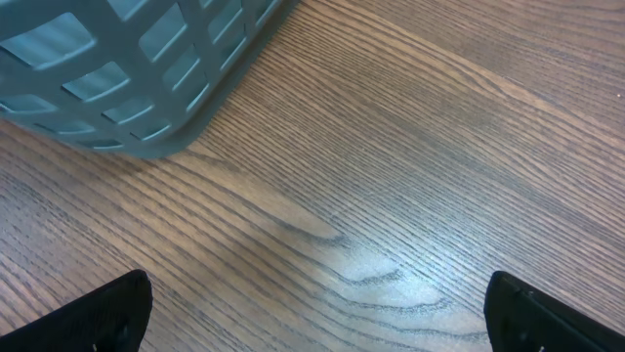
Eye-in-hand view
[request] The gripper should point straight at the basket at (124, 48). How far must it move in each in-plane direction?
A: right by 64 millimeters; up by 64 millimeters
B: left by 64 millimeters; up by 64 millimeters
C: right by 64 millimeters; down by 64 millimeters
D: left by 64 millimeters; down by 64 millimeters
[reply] B
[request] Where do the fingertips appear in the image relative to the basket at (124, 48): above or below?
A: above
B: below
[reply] B
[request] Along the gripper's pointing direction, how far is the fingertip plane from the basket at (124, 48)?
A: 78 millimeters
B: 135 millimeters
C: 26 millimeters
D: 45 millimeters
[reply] D
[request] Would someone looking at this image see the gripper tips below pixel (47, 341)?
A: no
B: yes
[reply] A
